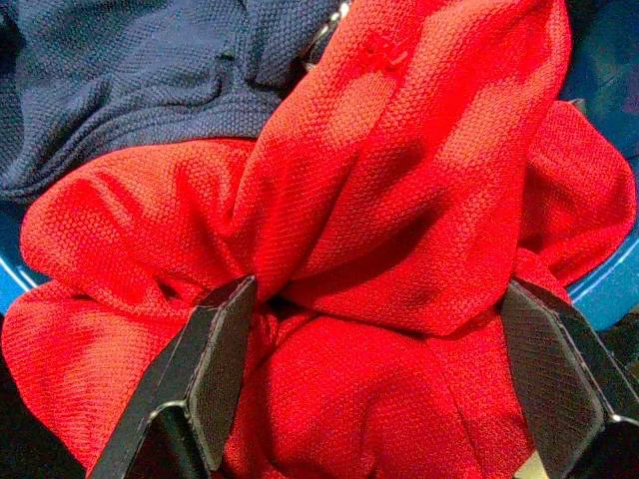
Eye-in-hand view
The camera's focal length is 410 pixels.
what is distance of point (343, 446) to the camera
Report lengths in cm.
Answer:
Maybe 10.0 cm.
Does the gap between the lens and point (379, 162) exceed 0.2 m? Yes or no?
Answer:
no
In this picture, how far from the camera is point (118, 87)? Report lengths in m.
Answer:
0.124 m from the camera.
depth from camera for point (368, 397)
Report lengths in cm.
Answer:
Somewhere near 10.2 cm.
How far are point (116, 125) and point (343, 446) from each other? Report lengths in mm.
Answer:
approx 109 mm
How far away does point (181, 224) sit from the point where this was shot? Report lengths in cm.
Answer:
About 9.6 cm from the camera.
